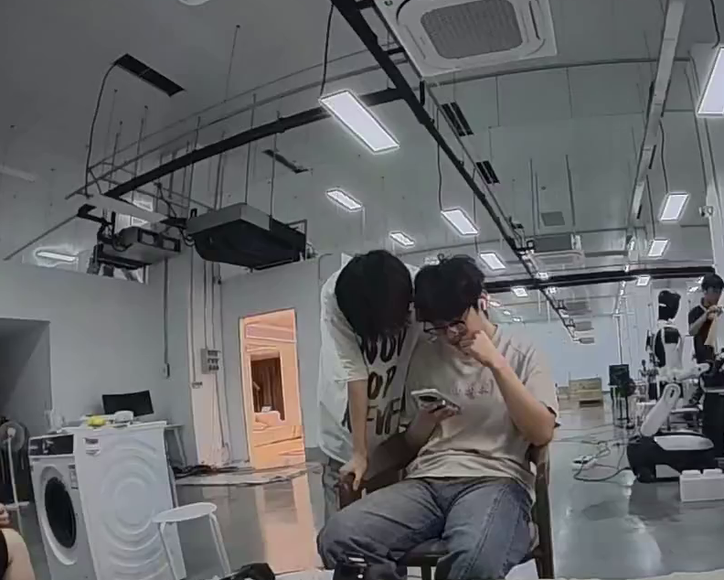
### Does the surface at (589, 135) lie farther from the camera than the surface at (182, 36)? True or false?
true

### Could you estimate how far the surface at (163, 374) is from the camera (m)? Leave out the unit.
7.73

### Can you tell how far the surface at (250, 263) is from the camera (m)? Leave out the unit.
8.02

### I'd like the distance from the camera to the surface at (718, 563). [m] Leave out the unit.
1.61

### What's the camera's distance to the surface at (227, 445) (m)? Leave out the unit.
7.75

